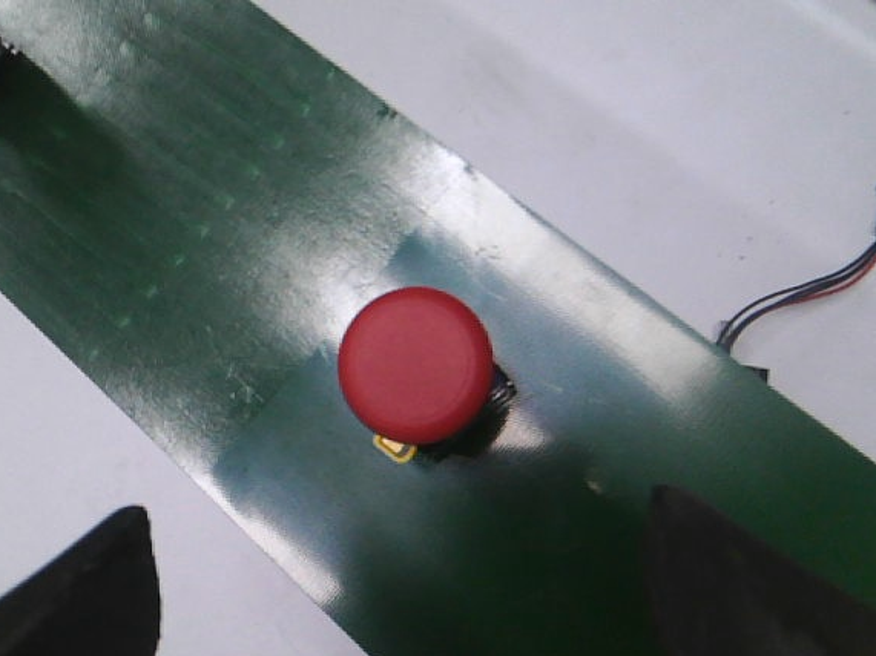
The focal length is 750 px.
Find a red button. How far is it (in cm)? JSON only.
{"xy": [416, 353], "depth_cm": 16.5}
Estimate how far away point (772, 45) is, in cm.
32.1
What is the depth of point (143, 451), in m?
0.338
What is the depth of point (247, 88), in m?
0.280
